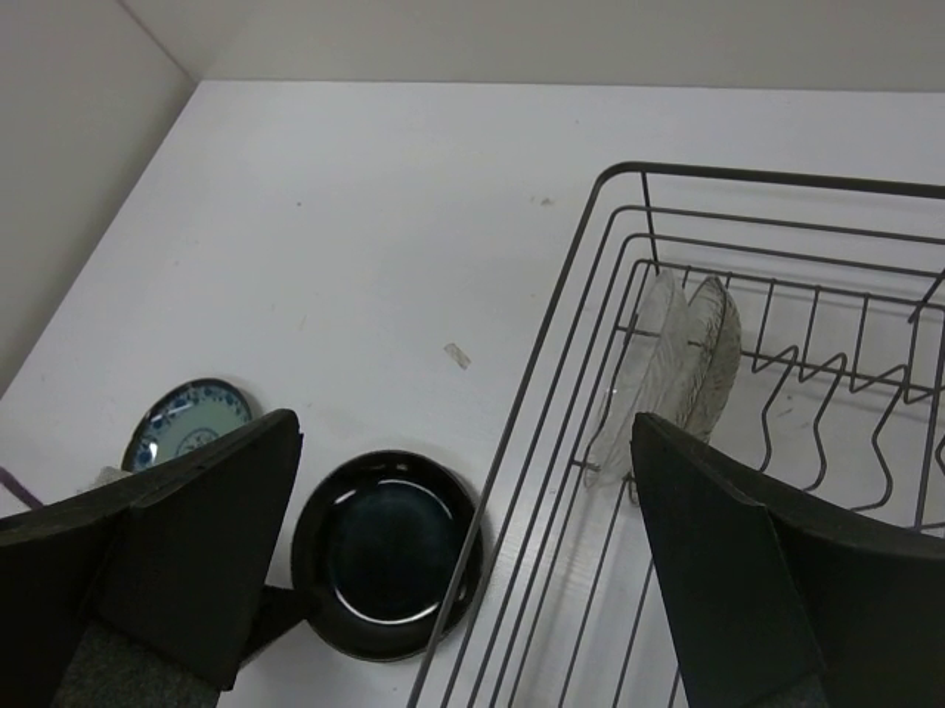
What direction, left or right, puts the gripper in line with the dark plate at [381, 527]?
left
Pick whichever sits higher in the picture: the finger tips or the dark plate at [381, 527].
the finger tips
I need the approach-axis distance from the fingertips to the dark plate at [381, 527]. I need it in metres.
0.104 m
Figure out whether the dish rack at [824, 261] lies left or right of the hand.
right
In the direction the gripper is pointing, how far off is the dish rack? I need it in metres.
0.246 m
